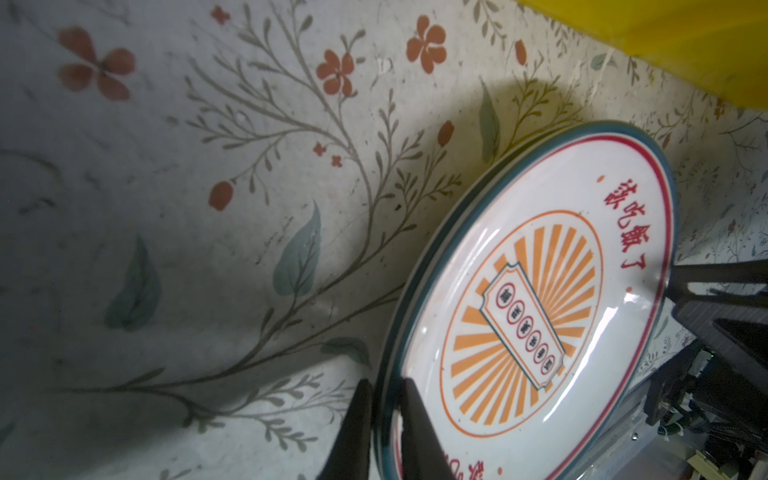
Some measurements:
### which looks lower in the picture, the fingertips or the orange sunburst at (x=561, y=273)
the fingertips

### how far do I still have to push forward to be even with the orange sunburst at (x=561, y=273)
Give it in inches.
roughly 2.4 in

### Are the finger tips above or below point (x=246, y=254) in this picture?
below

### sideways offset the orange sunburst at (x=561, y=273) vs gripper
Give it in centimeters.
right: 9.8 cm

